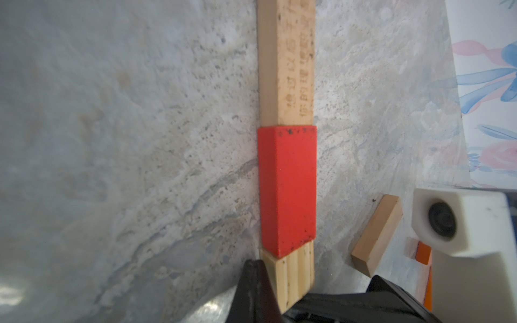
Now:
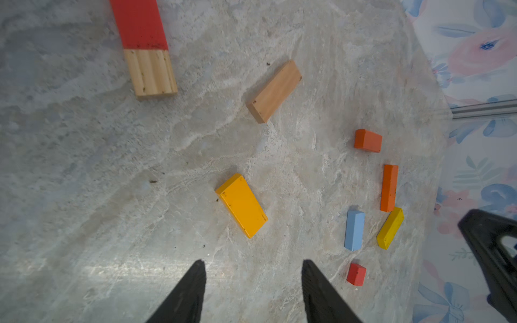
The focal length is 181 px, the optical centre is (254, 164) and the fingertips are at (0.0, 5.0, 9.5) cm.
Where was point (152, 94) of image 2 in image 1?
[293, 303]
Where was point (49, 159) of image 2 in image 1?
out of view
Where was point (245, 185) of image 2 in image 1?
out of view
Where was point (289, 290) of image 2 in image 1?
out of view
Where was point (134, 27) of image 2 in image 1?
[292, 225]
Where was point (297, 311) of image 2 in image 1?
out of view
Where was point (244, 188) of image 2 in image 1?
out of view
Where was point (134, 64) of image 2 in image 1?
[282, 277]
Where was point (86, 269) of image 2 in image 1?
out of view
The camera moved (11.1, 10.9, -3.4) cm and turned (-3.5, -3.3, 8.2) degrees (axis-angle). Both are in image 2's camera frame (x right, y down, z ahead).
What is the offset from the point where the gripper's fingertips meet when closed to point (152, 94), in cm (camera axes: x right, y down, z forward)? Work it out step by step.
Same point in image 1: (293, 303)
Lens distortion: small
Corrected for the turn = (293, 303) rotated by (3.5, 3.3, -8.2) degrees = (320, 281)
Shift in y = 281 − 94 = 187 px
Pixels from centre = 281 − 164 = 117 px
Depth = (focal length × move down − pixels from centre × move ahead) ÷ shift = (181 × 10.9 − 117 × (-3.4)) ÷ 187 = (1972.9 − (-397.8)) ÷ 187 = 2370.7 ÷ 187 = 12.7 cm
Right of the camera ≈ -7.2 cm
Down from the camera ≈ -4.6 cm
Offset = (right, down, depth) − fingertips = (-7.2, -4.6, 12.7) − (0.0, 5.0, 9.5) = (-7.2, -9.6, 3.2) cm
Between the fingers? no
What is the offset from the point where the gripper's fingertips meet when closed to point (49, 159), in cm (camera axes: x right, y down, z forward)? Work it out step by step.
Same point in image 1: out of view, so can't triangulate
Estimated depth ≈ 11.9 cm
Right of the camera = (x − centre x) × depth ÷ focal length = (49 − 254) × 11.9 ÷ 181 = -13.5 cm
Down from the camera = (y − centre y) × depth ÷ focal length = (159 − 164) × 11.9 ÷ 181 = -0.3 cm
Offset = (right, down, depth) − fingertips = (-13.5, -0.3, 11.9) − (0.0, 5.0, 9.5) = (-13.5, -5.3, 2.4) cm
Between the fingers? no
